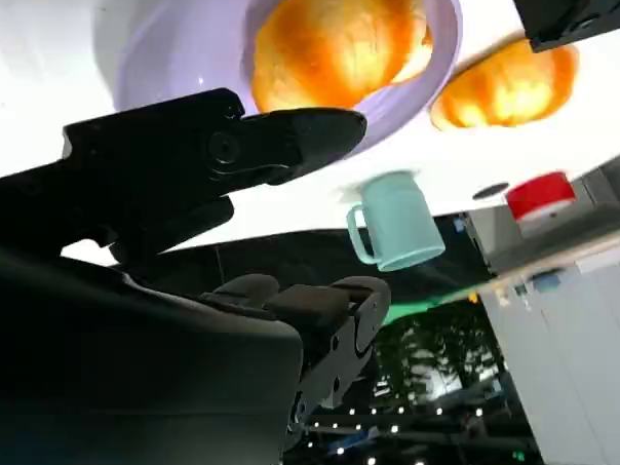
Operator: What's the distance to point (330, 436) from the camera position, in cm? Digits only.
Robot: 451.5
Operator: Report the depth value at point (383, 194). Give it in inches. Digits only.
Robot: 17.5
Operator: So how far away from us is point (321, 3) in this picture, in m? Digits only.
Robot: 0.176
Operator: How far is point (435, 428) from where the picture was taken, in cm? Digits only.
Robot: 440.4
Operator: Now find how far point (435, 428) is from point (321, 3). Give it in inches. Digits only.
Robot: 197.0
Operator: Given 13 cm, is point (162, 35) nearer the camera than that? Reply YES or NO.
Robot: NO
